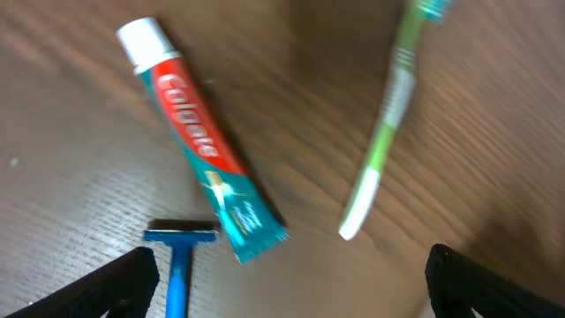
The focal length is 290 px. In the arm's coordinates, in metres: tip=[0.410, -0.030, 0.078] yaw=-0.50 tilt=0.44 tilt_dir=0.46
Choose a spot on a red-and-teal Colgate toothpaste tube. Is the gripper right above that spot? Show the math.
Red-and-teal Colgate toothpaste tube: at (256, 230)
Spot straight below the gripper: (248, 203)
Gap right in the image ≈ 0.005 m
Gap up in the image ≈ -0.018 m
Image right, in the arm's axes = (cos(yaw), sin(yaw)) = (cos(-0.50), sin(-0.50)) = (0.878, -0.479)
Image up, in the arm's axes = (-sin(yaw), cos(yaw)) = (0.479, 0.878)
Move = gap right · image right + gap up · image up = 0.005 · (0.878, -0.479) + (-0.018) · (0.479, 0.878) = (-0.004, -0.018) m
Goal = tip + move = (0.410, -0.030) + (-0.004, -0.018) = (0.406, -0.048) m
Length of the move = √((-0.004)² + (-0.018)²) = 0.018 m
Lined up (within 0.02 m)? 0.018 < 0.02, so yes
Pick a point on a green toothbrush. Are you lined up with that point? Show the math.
Green toothbrush: at (415, 18)
Spot straight below the gripper: (248, 203)
Gap right in the image ≈ 0.116 m
Gap up in the image ≈ 0.121 m
Image right, in the arm's axes = (cos(yaw), sin(yaw)) = (cos(-0.50), sin(-0.50)) = (0.878, -0.479)
Image up, in the arm's axes = (-sin(yaw), cos(yaw)) = (0.479, 0.878)
Move = gap right · image right + gap up · image up = 0.116 · (0.878, -0.479) + 0.121 · (0.479, 0.878) = (0.160, 0.051) m
Goal = tip + move = (0.410, -0.030) + (0.160, 0.051) = (0.570, 0.021) m
Length of the move = √(0.160² + 0.051²) = 0.168 m
Lined up (within 0.02 m)? 0.168 ≥ 0.02, so no
